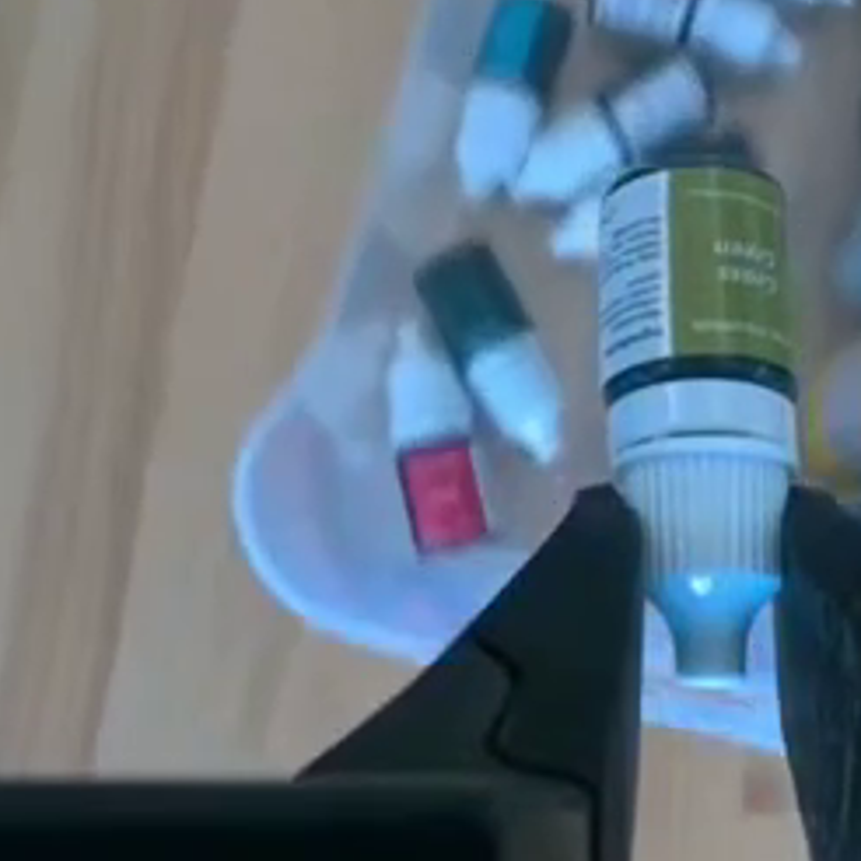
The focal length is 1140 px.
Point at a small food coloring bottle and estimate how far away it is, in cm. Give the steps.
Pixel: (694, 320)
Endpoints: (700, 166), (700, 684)
Apparent span = 684 − 166 = 518 px
Physical span ≈ 4.8 cm
Depth = focal length × physical span / apparent span = 1140 × 4.8 / 518 = 10.6 cm
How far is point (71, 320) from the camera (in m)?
0.260
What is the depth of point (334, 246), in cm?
26.3
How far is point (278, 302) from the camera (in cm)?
26.1
